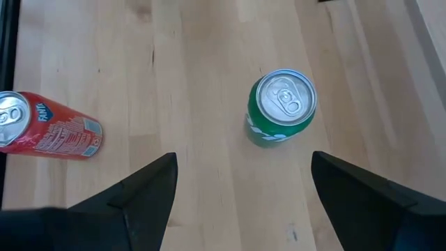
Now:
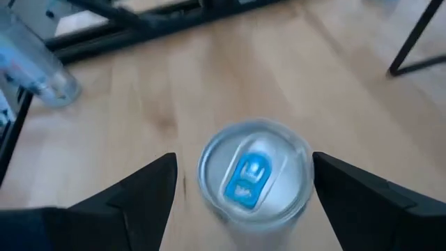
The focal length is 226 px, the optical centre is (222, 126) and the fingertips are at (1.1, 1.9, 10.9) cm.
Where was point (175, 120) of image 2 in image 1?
[150, 10]
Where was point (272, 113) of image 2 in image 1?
[225, 16]
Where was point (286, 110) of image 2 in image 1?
[235, 15]
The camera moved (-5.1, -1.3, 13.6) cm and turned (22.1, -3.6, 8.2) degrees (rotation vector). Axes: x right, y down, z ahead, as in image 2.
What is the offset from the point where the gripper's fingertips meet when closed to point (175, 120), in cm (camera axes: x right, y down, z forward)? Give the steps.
Same point in image 1: (150, 10)
Lens distortion: small, but the shift is too small to rely on once the turn is undone
Depth ≈ 30.2 cm
Right of the camera = (x - centre x) · depth / focal length = (175 - 222) · 30.2 / 226 = -6.3 cm
Down from the camera = (y - centre y) · depth / focal length = (120 - 126) · 30.2 / 226 = -0.8 cm
Offset = (right, down, depth) - fingertips = (-6.3, -0.8, 30.2) - (1.1, 1.9, 10.9) = (-7.4, -2.7, 19.3) cm
Is that point where the fingertips would close? no
